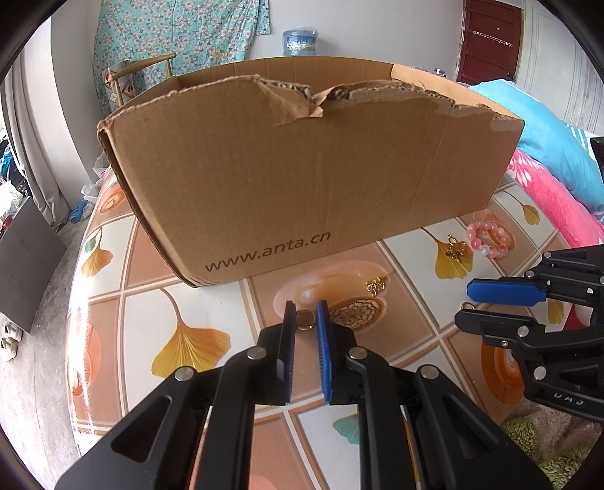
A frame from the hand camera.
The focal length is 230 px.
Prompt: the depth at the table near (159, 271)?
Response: 145 mm

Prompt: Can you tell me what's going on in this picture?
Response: Black grippers with blue pads reach over a table with a tile-and-leaf pattern, where small gold-coloured trinkets and a pink beaded bracelet lie in front of an open cardboard box with a torn edge.

